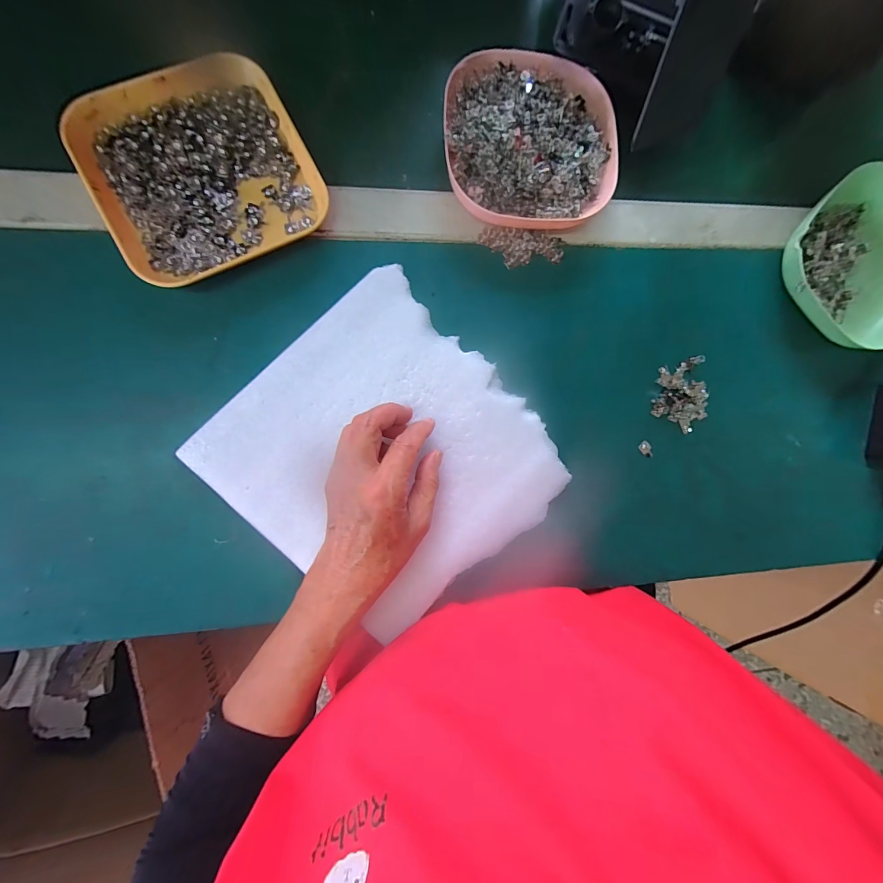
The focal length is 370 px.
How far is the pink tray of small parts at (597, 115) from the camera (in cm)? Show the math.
Edges: (530, 50), (530, 229)
Real size ~ 14.1 cm
Apparent size = 229 - 50 = 179 px
Depth = focal length * real size / apparent size = 370 * 14.1 / 179 = 29.1 cm
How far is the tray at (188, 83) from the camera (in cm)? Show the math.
Edges: (147, 74), (238, 265)
Real size ~ 15.2 cm
Apparent size = sqrt((238 - 147)**2 + (265 - 74)**2) = 212 px
Depth = focal length * real size / apparent size = 370 * 15.2 / 212 = 26.5 cm
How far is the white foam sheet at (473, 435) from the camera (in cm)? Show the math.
Edges: (280, 353), (477, 565)
Real size ~ 22.8 cm
Apparent size = sqrt((477 - 280)**2 + (565 - 353)**2) = 289 px
Depth = focal length * real size / apparent size = 370 * 22.8 / 289 = 29.2 cm
